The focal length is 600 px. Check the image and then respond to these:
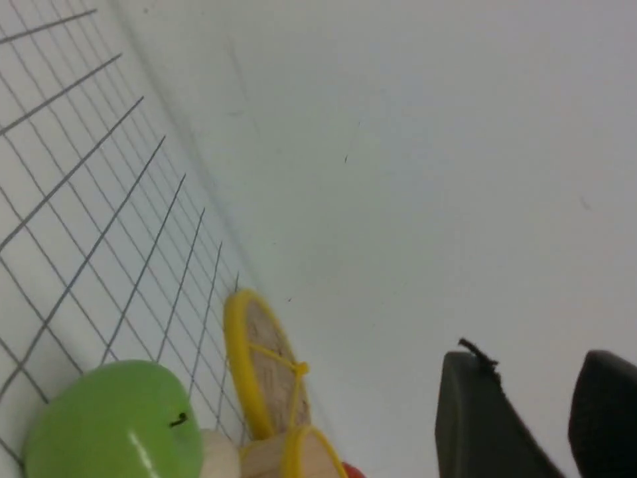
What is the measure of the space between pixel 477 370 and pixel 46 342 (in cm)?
26.7

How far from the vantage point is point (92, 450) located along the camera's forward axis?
0.237m

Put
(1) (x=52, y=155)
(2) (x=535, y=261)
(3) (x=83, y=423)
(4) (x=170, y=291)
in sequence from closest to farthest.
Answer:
(3) (x=83, y=423) → (1) (x=52, y=155) → (4) (x=170, y=291) → (2) (x=535, y=261)

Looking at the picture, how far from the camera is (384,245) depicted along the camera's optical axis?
776 millimetres

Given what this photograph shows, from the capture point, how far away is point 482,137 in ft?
2.389

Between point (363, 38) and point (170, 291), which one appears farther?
point (363, 38)

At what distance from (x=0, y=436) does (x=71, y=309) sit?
103mm

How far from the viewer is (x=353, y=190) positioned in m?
0.750

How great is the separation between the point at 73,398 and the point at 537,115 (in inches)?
24.77

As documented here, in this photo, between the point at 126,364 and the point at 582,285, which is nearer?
the point at 126,364

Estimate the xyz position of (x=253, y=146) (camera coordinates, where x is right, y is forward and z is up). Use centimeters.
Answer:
(-7.9, 72.9, 11.3)

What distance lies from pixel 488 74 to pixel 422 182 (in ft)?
0.477

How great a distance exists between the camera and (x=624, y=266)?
783mm

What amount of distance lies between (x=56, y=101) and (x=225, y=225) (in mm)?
342

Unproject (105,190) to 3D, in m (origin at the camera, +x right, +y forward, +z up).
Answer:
(-0.164, 0.456, 0.037)

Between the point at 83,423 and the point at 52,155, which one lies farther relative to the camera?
the point at 52,155

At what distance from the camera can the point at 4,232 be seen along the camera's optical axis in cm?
31.2

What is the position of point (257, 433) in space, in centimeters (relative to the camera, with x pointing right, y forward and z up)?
(-5.8, 56.6, -18.5)

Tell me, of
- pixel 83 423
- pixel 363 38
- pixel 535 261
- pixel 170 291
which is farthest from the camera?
pixel 535 261

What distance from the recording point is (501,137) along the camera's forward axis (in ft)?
2.389

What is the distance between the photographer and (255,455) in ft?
1.561

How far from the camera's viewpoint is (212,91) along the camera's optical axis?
27.74 inches

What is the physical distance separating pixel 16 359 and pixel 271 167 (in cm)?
48.7
